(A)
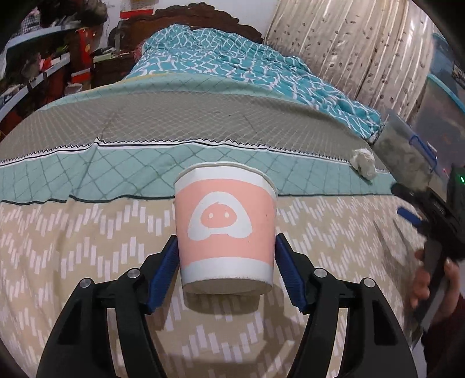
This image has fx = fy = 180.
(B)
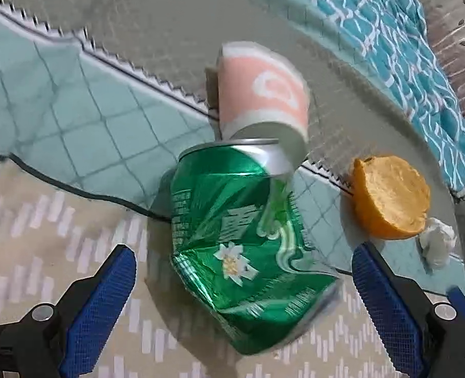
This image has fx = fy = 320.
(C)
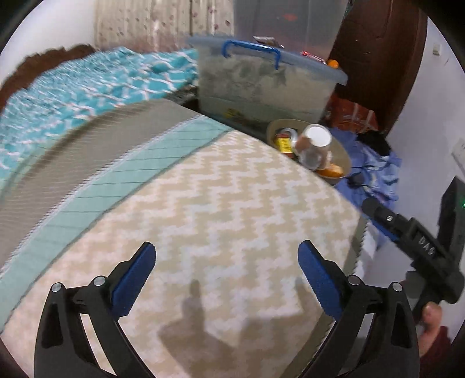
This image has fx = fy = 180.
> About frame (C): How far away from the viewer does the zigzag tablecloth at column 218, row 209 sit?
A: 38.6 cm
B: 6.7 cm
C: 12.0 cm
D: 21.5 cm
D
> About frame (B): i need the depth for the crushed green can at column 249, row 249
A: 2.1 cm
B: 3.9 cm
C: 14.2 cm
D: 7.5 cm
C
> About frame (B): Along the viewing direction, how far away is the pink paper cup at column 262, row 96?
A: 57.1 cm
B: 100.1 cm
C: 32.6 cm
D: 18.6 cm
D
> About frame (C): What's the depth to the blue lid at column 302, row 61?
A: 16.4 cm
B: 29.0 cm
B
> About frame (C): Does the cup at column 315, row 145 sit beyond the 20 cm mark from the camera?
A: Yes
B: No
A
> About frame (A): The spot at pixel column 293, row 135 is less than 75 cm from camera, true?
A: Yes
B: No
A
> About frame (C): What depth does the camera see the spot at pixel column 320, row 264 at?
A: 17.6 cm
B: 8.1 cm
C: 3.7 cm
B
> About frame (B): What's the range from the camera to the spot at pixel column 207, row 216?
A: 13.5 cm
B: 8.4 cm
A
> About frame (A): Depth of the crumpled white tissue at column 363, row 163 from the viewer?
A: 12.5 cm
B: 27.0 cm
B
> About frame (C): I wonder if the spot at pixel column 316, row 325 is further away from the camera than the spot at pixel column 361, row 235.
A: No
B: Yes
A
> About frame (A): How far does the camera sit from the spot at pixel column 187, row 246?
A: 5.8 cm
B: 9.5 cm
B
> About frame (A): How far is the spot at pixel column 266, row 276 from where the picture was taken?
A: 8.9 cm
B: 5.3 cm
A
